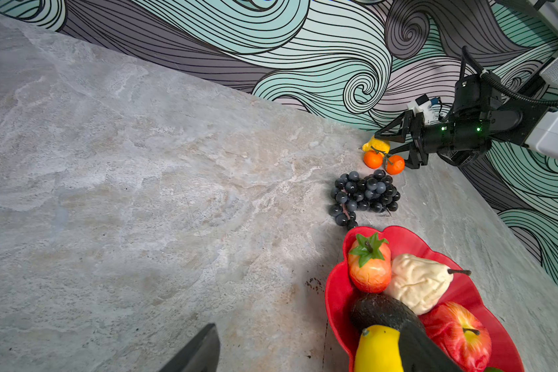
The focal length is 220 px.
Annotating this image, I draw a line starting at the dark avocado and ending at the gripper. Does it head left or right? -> left
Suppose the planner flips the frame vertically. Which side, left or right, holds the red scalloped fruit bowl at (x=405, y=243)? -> right
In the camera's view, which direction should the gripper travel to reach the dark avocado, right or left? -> right
